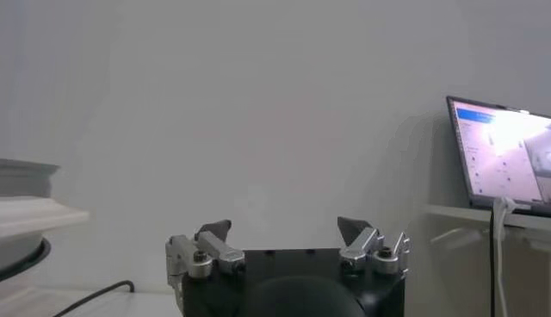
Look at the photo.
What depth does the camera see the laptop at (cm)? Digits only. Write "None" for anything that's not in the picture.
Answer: 59.5
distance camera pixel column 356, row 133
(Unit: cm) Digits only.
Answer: 62.0
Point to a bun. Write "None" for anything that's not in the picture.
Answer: None
